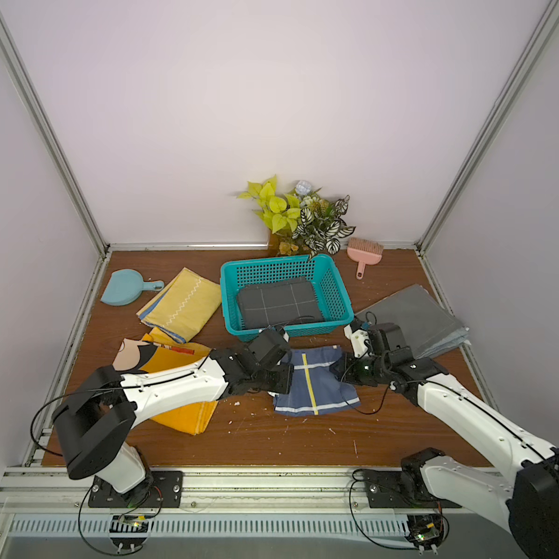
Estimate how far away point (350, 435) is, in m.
0.825
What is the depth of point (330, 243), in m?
0.946
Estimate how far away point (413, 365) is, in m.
0.617
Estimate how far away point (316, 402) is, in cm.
82.3
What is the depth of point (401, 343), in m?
0.662
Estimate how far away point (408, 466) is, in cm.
67.2
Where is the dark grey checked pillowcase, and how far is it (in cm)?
(291, 301), 106.2 cm
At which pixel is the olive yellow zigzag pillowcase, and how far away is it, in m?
(179, 309), 1.051 m
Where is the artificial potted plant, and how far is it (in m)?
(293, 232), 0.926 m
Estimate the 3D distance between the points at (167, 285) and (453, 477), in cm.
87.1
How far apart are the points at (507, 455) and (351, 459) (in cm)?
42.1
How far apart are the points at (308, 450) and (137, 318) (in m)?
0.605
